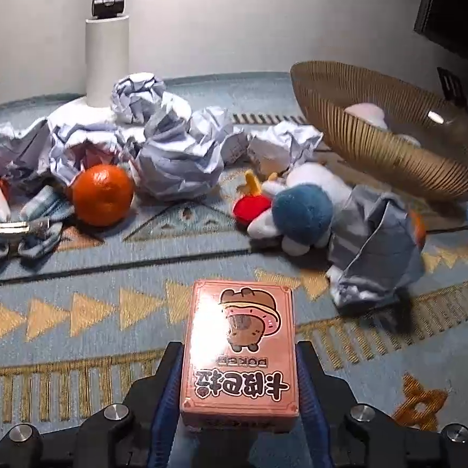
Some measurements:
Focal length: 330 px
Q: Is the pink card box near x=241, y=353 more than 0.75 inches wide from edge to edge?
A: yes
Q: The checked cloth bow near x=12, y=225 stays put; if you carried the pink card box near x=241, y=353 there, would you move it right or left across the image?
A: left
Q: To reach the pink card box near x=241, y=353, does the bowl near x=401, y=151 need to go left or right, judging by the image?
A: left
